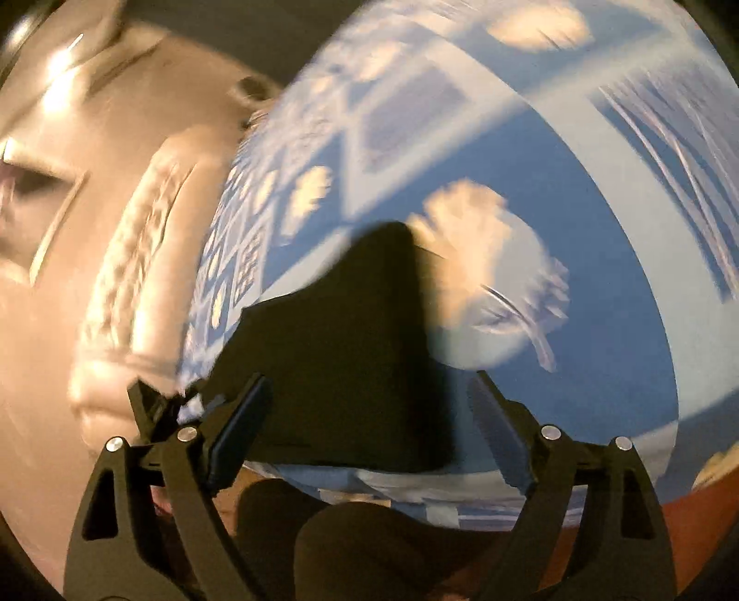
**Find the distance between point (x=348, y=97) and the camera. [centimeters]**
About 47.1 cm

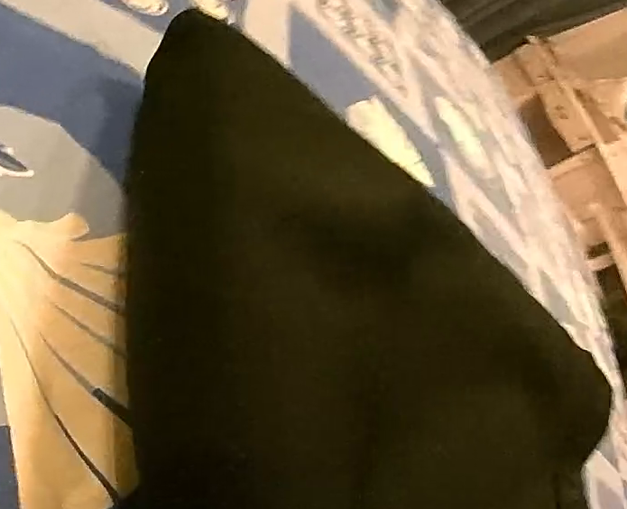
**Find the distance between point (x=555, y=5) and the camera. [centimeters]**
About 278.7 cm

